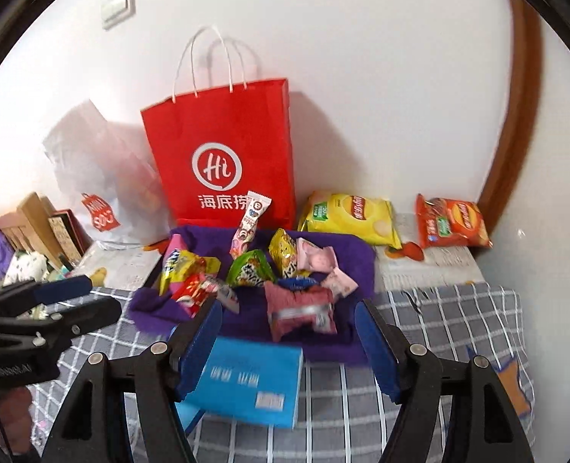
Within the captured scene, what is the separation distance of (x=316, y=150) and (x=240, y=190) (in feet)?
0.545

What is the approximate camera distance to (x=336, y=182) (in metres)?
0.460

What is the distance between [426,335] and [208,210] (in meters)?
0.404

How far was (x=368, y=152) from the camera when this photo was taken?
409mm

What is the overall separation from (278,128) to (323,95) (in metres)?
0.137

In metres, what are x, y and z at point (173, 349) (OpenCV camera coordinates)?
(-0.041, 0.043, 0.071)

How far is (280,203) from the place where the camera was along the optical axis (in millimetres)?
370

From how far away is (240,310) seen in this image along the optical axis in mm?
316

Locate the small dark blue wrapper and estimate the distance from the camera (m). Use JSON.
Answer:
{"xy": [297, 283], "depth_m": 0.296}

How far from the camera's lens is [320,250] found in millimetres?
361

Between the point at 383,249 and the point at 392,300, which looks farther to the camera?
the point at 383,249

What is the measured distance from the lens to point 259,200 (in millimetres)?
365

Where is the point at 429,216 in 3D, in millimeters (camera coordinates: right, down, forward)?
(288, -32, 405)

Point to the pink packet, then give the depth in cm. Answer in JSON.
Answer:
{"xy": [303, 312], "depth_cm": 25.9}

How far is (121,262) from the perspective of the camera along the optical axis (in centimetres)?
40.2

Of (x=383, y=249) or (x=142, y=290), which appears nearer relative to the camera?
(x=142, y=290)

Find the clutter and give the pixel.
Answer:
(21, 249)

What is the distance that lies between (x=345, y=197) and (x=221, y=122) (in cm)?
26.8

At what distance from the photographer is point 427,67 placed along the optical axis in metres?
0.277

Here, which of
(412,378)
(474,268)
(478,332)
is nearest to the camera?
(412,378)
